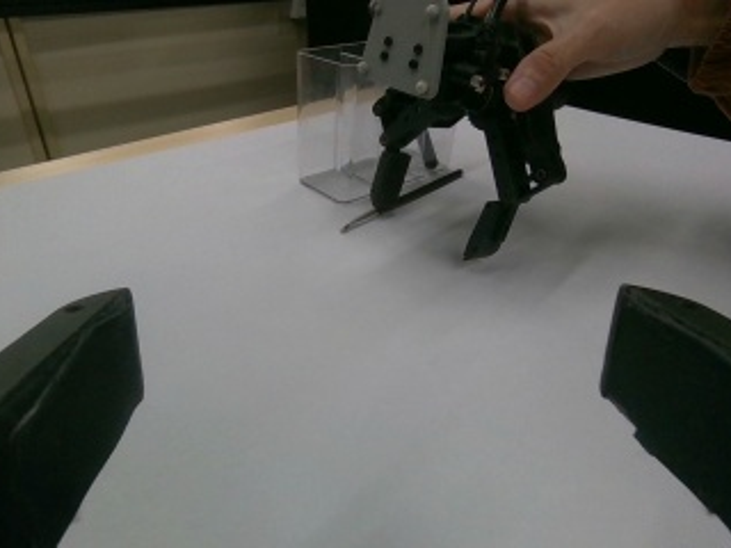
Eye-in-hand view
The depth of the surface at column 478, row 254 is 31 cm.
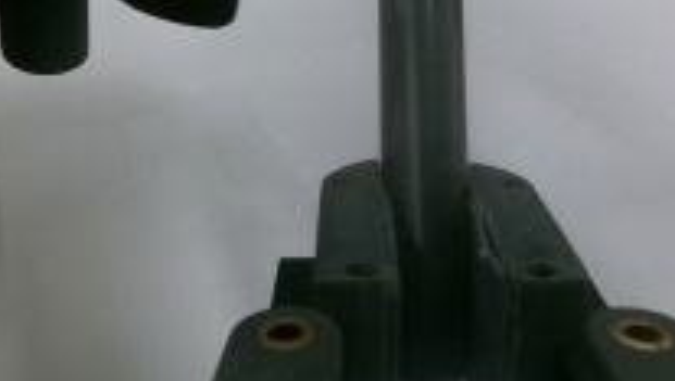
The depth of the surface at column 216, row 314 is 23 cm.
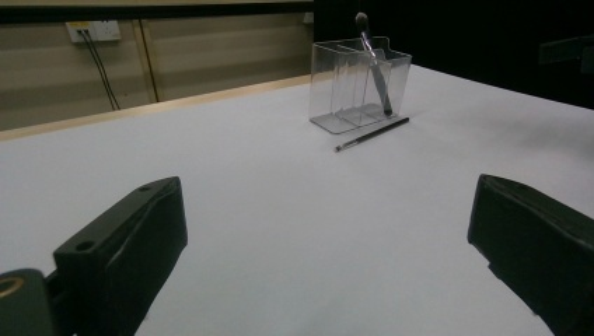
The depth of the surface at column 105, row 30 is 119 cm.
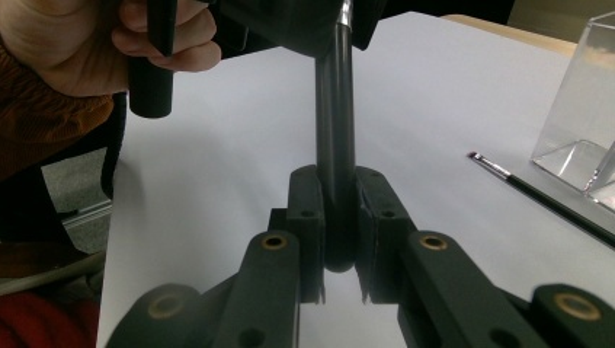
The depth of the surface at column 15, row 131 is 20 cm.
